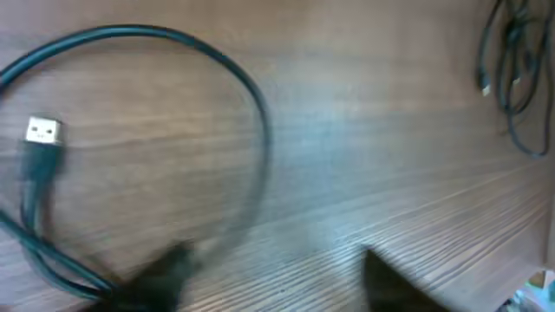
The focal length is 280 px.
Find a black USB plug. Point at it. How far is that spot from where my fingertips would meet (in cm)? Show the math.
Where the fingertips would meet: at (275, 256), depth ≈ 9.5 cm
Black USB plug: at (43, 135), depth ≈ 14.9 cm
Forward = object depth − fingertip depth = 14.9 − 9.5 = 5.4 cm
Right of the fingertips ≈ -12.5 cm
Down from the fingertips ≈ -4.5 cm
Total distance = √(forward² + right² + down²) = √(5.4² + (-12.5)² + (-4.5)²) = 14.3 cm
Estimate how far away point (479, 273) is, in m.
0.48
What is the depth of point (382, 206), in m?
0.31
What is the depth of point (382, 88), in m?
0.29
